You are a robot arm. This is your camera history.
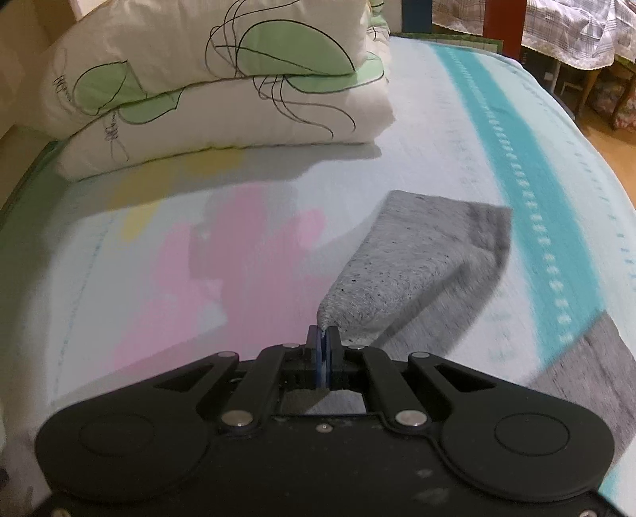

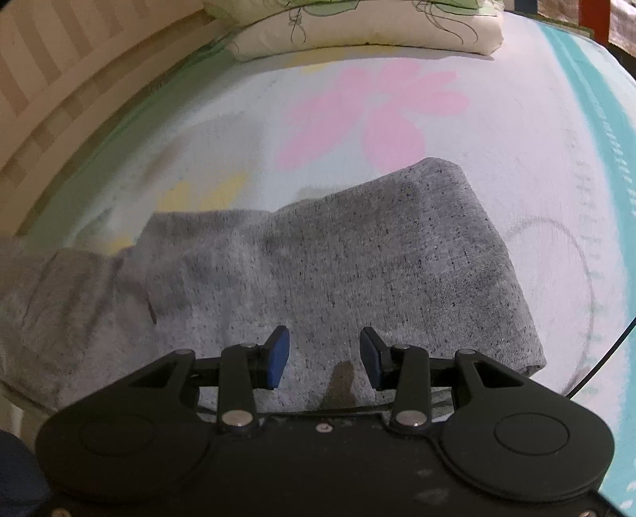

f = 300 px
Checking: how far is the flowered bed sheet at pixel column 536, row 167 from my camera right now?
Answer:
8.8 inches
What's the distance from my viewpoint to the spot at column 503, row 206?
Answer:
8.1 inches
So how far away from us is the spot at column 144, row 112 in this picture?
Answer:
24.4 inches
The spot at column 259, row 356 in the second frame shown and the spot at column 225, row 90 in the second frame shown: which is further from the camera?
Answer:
the spot at column 225, row 90 in the second frame shown
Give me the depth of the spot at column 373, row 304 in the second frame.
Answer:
6.2 inches
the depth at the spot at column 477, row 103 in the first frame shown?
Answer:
17.2 inches
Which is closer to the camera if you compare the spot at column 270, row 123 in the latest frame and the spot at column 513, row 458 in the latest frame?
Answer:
the spot at column 513, row 458 in the latest frame
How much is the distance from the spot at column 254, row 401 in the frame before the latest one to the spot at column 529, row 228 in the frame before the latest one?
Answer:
13.5 inches
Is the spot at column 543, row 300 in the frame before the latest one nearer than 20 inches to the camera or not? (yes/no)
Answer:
yes
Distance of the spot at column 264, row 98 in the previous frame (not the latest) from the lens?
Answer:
12.3 inches
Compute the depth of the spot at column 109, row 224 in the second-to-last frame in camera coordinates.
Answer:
15.1 inches
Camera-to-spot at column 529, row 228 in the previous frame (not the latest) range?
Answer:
11.3 inches
